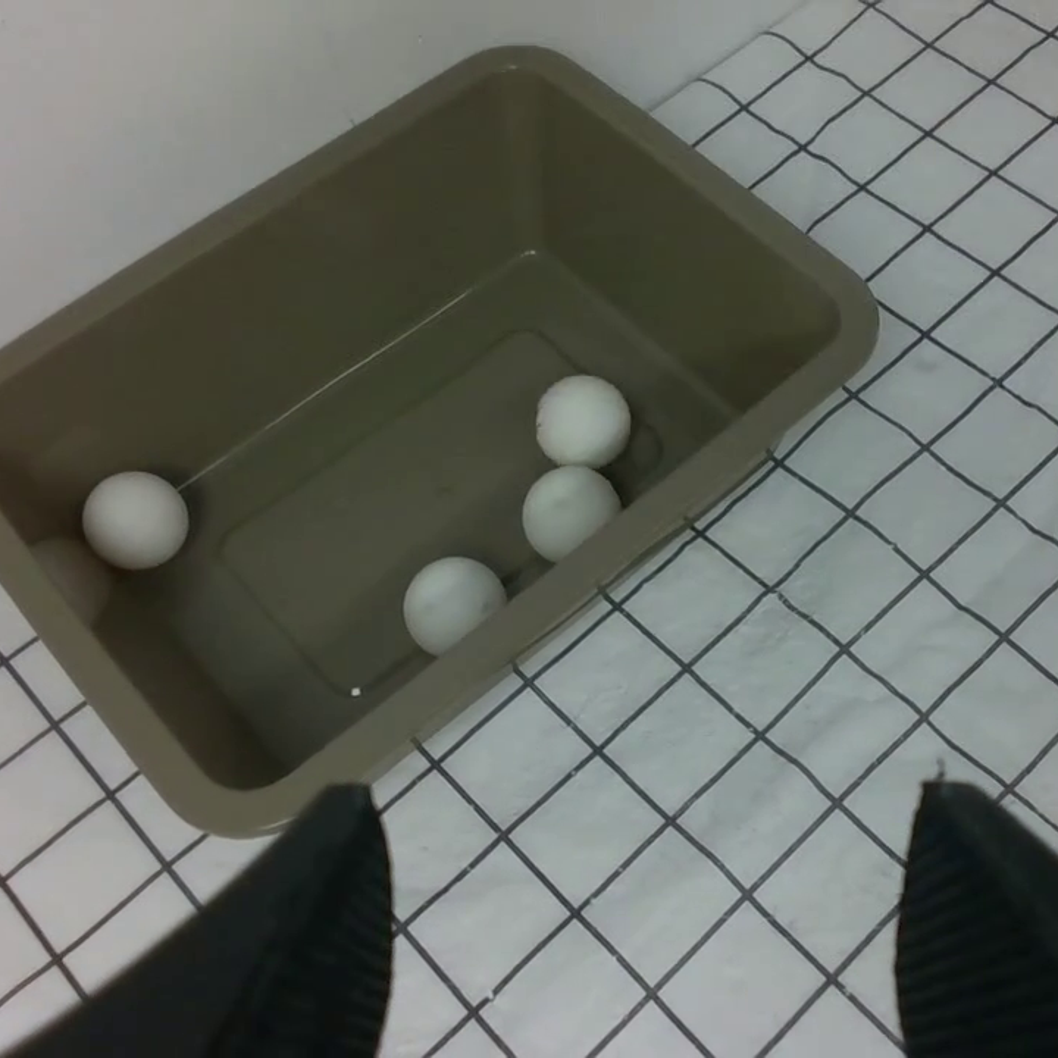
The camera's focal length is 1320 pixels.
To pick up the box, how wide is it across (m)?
Approximately 0.308 meters
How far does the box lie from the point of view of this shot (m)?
Approximately 0.553 meters
